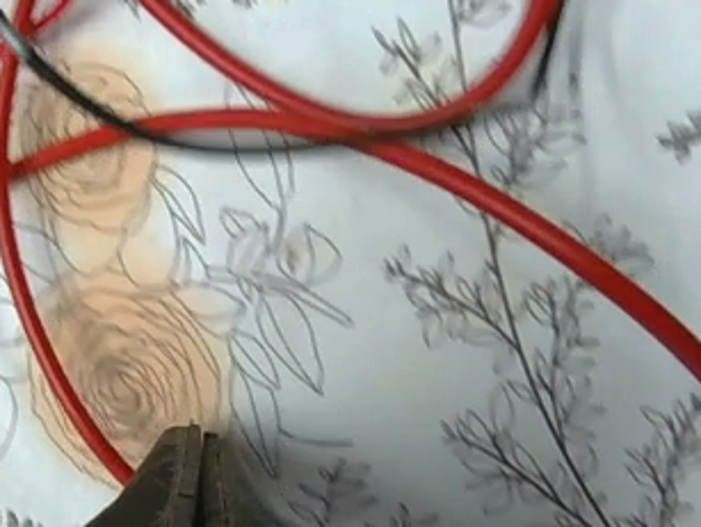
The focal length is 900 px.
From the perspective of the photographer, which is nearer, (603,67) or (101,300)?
(603,67)

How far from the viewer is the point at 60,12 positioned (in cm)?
14.3

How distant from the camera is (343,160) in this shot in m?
0.135

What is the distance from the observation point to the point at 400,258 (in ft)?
0.443

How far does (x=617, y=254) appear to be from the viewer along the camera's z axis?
0.419 ft

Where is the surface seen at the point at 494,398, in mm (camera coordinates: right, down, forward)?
(21, 20, 135)

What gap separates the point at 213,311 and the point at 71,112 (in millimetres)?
40

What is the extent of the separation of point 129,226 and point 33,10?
3.8 centimetres

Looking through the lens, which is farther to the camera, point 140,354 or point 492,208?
point 140,354

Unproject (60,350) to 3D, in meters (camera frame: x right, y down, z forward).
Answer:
(-0.051, 0.015, 0.153)

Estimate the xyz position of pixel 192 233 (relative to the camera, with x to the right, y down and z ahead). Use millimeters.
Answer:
(-25, -5, 143)

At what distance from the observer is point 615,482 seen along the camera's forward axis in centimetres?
13.2

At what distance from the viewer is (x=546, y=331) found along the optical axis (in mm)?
132

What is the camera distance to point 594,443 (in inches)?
5.21

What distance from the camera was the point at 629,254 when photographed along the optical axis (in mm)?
127

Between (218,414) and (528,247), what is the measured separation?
56 millimetres

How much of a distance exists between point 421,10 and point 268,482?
0.251 ft

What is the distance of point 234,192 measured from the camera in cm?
14.0

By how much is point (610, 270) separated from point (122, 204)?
75mm

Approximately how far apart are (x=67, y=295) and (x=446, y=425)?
68mm

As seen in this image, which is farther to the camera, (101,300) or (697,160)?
(101,300)
